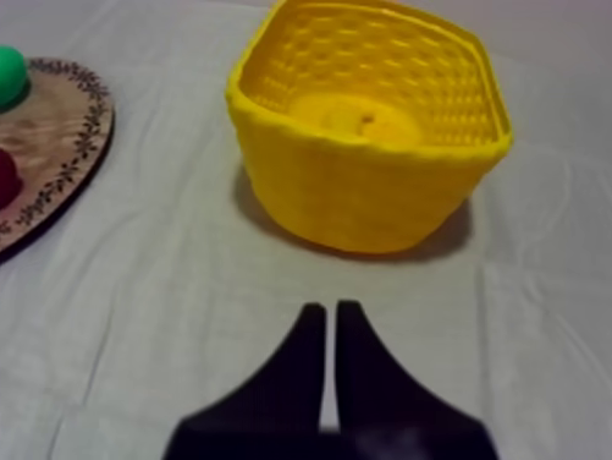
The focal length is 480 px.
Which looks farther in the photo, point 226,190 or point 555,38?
point 555,38

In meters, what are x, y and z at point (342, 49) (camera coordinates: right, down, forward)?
(0.032, -0.166, 0.416)

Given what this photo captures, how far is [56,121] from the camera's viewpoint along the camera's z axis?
39.1cm

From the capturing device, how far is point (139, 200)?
34.3 cm

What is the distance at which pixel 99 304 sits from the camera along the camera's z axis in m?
0.282

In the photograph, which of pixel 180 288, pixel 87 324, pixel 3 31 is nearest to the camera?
pixel 87 324

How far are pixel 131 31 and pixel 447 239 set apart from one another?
0.441m

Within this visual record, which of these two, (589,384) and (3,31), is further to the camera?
(3,31)

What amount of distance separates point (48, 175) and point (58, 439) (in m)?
0.209

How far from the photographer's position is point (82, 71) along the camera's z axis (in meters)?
0.433

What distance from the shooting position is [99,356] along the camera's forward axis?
259 millimetres

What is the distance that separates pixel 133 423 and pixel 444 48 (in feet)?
1.240

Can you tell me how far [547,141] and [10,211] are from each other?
1.668 ft

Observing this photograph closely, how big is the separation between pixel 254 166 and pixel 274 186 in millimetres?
18

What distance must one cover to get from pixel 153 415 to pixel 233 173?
0.198 meters

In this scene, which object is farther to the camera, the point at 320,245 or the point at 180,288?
the point at 320,245

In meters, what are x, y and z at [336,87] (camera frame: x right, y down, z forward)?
(0.028, -0.136, 0.440)

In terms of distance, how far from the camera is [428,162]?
24.5cm

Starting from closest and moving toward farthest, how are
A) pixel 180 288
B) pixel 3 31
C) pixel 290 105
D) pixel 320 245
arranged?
1. pixel 180 288
2. pixel 320 245
3. pixel 290 105
4. pixel 3 31

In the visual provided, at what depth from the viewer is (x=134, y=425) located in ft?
0.772

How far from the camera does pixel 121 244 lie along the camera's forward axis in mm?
315

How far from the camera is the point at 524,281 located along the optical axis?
0.327 m

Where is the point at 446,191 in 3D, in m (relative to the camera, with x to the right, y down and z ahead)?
(0.082, -0.023, 0.270)
